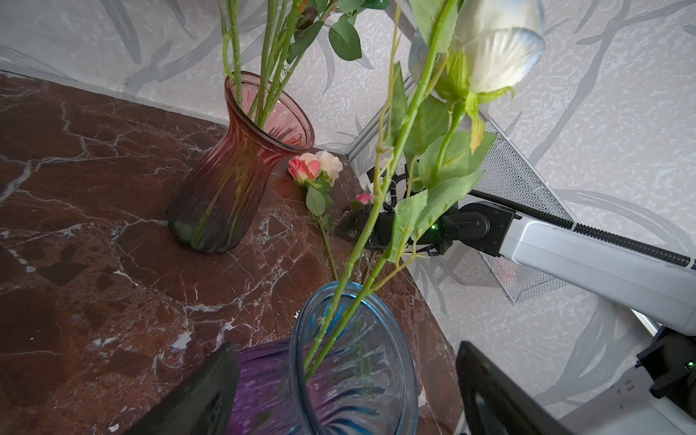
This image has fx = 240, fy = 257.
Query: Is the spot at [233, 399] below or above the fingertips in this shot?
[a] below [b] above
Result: a
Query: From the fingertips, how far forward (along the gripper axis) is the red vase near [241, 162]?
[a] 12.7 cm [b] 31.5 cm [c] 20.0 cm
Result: c
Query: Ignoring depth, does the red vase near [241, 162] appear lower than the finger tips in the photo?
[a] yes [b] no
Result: b
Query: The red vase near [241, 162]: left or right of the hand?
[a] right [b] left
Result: b
